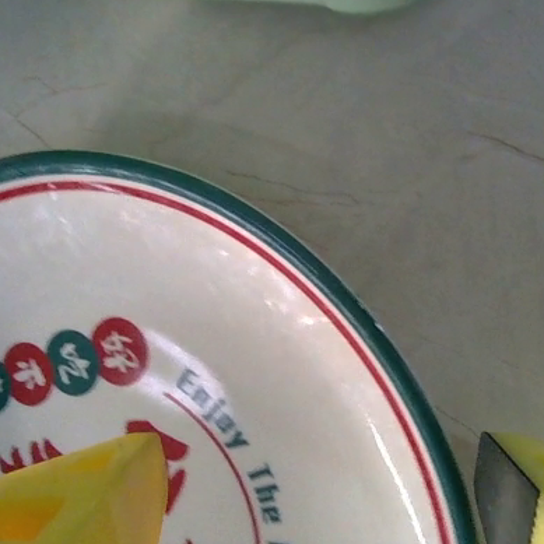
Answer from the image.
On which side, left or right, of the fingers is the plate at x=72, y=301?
Left
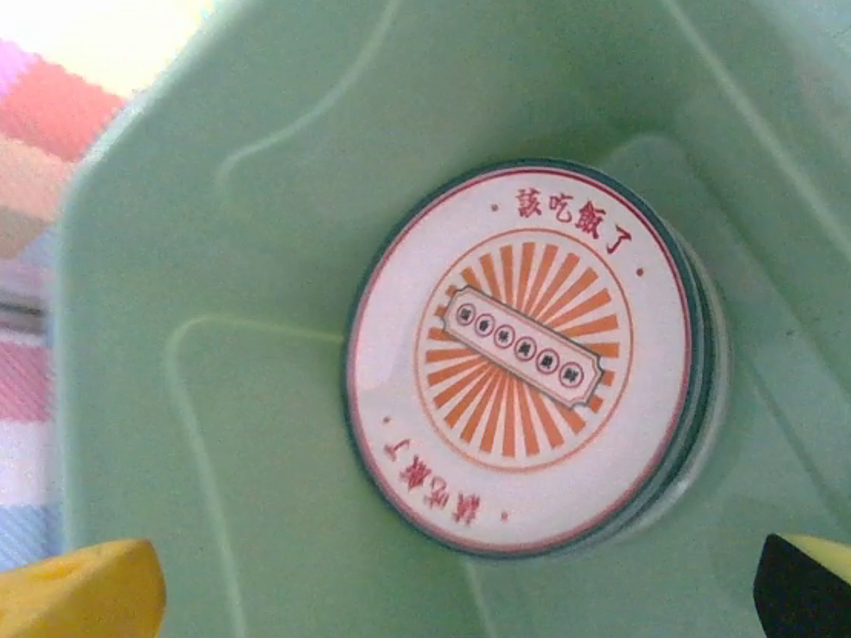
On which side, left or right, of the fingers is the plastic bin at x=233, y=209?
Left
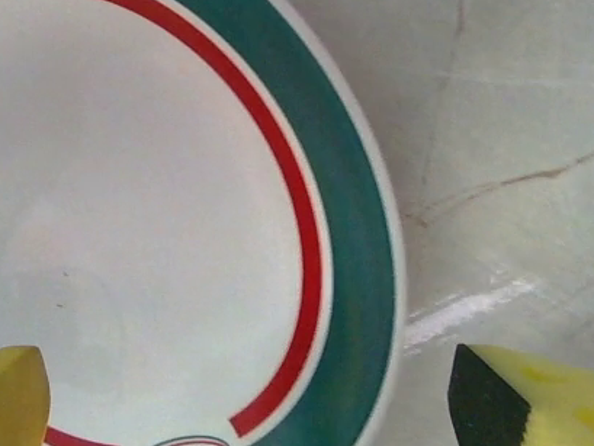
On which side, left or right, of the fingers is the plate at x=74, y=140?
Left
